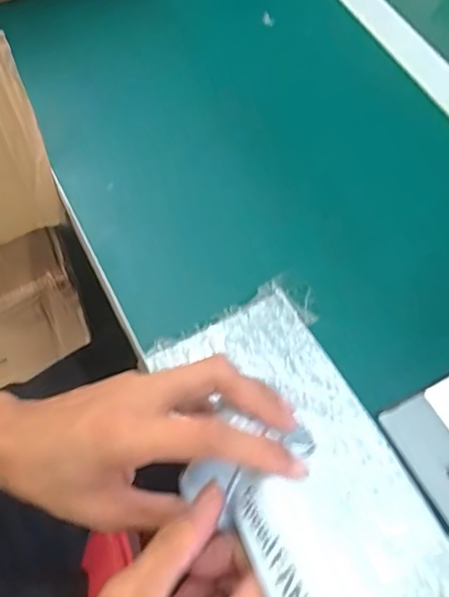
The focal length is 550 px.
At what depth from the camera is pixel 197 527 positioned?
0.265 meters

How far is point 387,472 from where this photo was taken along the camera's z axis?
38.9 centimetres

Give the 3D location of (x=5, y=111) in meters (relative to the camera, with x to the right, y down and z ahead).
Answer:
(-0.173, -0.148, 0.402)

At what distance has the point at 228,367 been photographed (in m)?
0.288

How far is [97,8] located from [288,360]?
0.461m

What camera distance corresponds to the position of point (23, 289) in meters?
0.734

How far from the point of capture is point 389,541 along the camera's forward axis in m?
0.374

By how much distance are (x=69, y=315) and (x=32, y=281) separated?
0.127 m

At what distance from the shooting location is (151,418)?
27.3cm

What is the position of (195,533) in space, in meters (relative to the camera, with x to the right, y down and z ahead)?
(-0.016, 0.108, 0.264)

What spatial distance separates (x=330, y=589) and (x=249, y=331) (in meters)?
0.169

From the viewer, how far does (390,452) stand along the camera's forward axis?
39.3 centimetres

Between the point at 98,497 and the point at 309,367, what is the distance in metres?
0.183

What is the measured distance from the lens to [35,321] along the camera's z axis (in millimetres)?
871

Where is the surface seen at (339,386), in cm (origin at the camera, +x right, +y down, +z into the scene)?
(7.7, 6.0, 40.7)

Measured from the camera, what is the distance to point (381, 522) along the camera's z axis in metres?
0.378
